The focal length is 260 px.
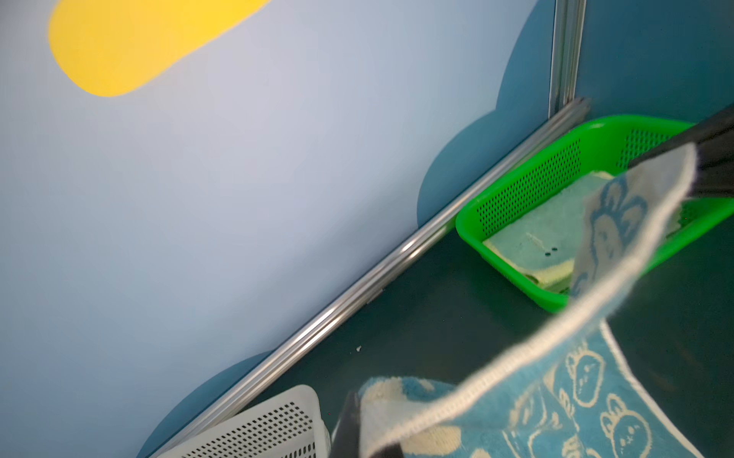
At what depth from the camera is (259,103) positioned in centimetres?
32.0

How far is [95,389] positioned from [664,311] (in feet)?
2.760

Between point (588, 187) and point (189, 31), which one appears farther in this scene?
point (588, 187)

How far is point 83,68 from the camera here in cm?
24.2

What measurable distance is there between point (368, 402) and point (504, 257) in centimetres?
46.1

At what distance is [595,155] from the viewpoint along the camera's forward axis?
497mm

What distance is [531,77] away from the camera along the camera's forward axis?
0.515m

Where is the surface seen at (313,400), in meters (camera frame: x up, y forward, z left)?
(-0.210, 0.375, 0.072)

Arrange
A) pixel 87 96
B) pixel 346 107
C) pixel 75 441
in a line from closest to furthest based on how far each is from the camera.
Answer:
pixel 87 96 → pixel 346 107 → pixel 75 441

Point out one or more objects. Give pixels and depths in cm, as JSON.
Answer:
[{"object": "pale towel", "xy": [548, 234], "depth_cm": 45.9}]

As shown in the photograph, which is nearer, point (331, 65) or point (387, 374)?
point (331, 65)

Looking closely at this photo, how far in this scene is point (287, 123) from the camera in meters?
0.346

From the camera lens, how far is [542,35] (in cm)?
48.0

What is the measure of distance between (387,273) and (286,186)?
0.243 meters

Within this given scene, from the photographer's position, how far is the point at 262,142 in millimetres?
341

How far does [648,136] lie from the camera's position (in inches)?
17.06

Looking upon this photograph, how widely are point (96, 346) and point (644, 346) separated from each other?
29.86 inches

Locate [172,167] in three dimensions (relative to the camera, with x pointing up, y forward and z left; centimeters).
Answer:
(8.9, 30.8, 22.9)
